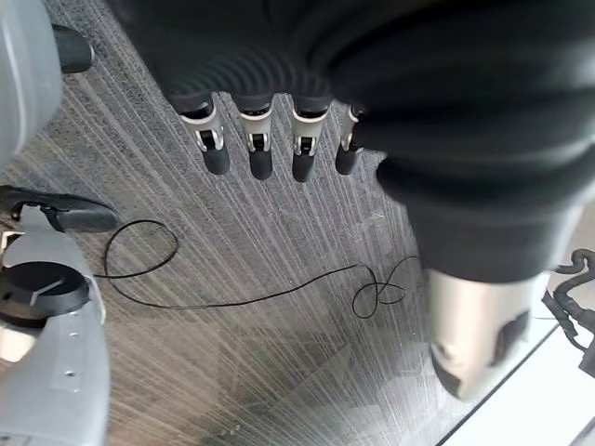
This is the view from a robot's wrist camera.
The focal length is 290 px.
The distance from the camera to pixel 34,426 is 0.202 m.
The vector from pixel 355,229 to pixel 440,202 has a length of 0.987 m.
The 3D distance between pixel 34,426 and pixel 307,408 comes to 1.440 m.
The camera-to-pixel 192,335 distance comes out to 0.888 m.
